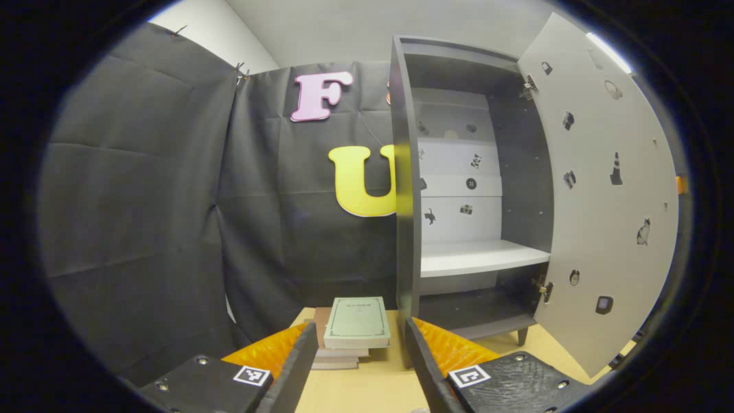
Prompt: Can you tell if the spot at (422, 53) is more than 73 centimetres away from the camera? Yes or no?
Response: No.

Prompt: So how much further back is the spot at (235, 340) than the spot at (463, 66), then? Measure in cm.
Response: Approx. 24.5 centimetres.

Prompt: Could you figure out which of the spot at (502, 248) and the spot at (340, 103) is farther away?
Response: The spot at (340, 103).

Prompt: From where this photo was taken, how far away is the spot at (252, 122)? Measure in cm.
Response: Approx. 85.5 centimetres.

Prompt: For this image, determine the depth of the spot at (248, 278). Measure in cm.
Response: Approx. 81.8 centimetres.

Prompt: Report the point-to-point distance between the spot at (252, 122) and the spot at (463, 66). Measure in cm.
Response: Approx. 90.0 centimetres.

